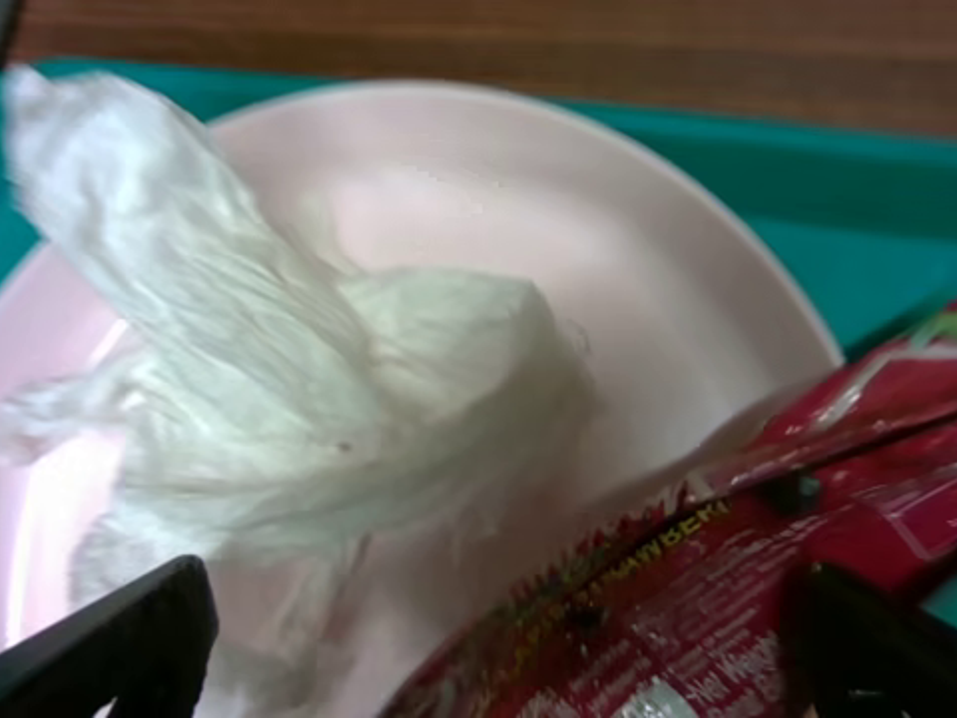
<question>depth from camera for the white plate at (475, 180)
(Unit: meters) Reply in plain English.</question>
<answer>The white plate at (475, 180) has a depth from the camera of 0.134 m.</answer>
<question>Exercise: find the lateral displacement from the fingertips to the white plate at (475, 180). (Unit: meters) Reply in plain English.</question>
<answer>The side offset from the fingertips to the white plate at (475, 180) works out to 0.006 m to the left.</answer>
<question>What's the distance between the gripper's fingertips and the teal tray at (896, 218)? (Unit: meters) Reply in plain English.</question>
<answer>Straight-line range from the fingertips to the teal tray at (896, 218): 0.108 m.</answer>
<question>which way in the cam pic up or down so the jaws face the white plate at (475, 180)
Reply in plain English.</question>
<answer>To face the white plate at (475, 180) head-on, the arm should shift in its camera frame up.</answer>
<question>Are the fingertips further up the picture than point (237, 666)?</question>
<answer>Yes.</answer>
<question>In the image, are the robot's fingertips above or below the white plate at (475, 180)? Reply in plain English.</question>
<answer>The robot's fingertips appear below the white plate at (475, 180) in the image.</answer>
